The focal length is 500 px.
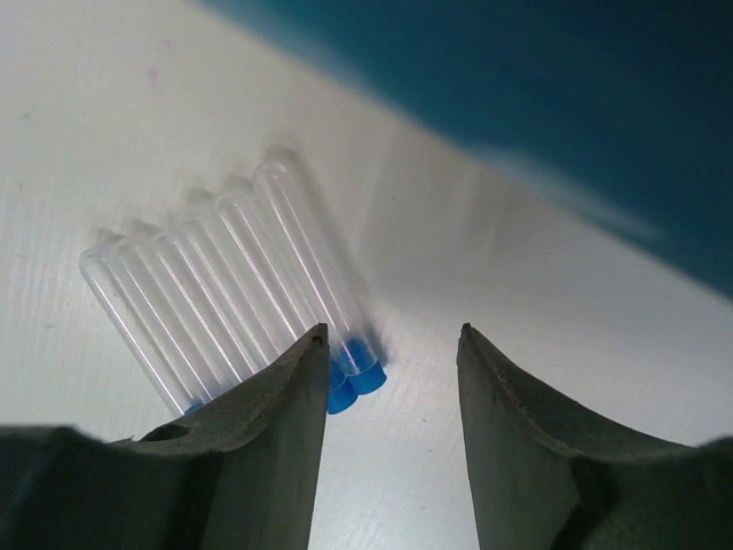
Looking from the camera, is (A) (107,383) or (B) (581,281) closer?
(B) (581,281)

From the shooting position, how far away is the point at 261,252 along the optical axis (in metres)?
0.171

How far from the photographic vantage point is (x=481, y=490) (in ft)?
0.342

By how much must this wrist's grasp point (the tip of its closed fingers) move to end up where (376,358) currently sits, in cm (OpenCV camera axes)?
(-0.5, 1.3, 2.9)

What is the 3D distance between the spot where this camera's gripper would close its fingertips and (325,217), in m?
0.045

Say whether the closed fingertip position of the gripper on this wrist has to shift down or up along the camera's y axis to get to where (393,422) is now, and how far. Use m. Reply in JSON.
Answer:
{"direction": "down", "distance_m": 0.039}

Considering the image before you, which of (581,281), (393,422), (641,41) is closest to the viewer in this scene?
(641,41)

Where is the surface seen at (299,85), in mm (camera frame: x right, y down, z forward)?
(-20, -59, 154)

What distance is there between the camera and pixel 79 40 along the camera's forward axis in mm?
157

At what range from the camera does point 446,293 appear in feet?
0.558

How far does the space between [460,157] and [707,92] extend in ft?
0.253

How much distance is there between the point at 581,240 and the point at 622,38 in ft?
0.203

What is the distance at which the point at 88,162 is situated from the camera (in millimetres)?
168

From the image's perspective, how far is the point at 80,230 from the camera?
0.176 metres

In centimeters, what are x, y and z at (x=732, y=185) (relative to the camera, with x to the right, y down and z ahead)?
(11.8, -2.9, 15.0)

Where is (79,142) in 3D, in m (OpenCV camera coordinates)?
(-0.093, -0.043, 0.166)

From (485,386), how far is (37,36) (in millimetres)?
168

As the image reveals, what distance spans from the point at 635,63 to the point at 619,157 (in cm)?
2.8

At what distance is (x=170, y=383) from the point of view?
19.0cm

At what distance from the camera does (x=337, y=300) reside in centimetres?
17.4

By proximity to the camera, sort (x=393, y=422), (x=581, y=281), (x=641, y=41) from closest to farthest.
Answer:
(x=641, y=41)
(x=581, y=281)
(x=393, y=422)

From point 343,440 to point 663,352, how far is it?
0.123m

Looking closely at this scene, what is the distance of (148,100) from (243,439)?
13.1cm

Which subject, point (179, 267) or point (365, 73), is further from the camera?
point (179, 267)

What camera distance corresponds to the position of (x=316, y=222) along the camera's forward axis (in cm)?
16.7

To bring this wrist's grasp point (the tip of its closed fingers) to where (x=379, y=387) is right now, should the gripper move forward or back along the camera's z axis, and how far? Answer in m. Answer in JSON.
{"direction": "forward", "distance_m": 0.030}
